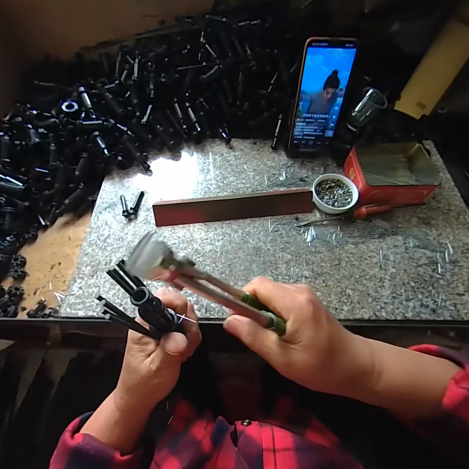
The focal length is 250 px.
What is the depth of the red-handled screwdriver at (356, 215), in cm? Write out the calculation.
Edges: (302, 227), (386, 205)
Physical size across the line of sight ≈ 13.9 cm
Size in pixels = √((386 − 302)² + (227 − 205)²) = 87 px
Depth = focal length × physical size ÷ size in pixels = 250 × 13.9 ÷ 87 = 39.9 cm
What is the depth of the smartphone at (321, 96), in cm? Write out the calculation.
Edges: (331, 37), (311, 153)
Physical size across the line of sight ≈ 19.5 cm
Size in pixels = √((331 − 311)² + (153 − 37)²) = 118 px
Depth = focal length × physical size ÷ size in pixels = 250 × 19.5 ÷ 118 = 41.3 cm
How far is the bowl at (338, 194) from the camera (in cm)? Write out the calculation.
Edges: (312, 194), (358, 194)
Physical size across the line of sight ≈ 7.8 cm
Size in pixels = 358 − 312 = 46 px
Depth = focal length × physical size ÷ size in pixels = 250 × 7.8 ÷ 46 = 42.4 cm
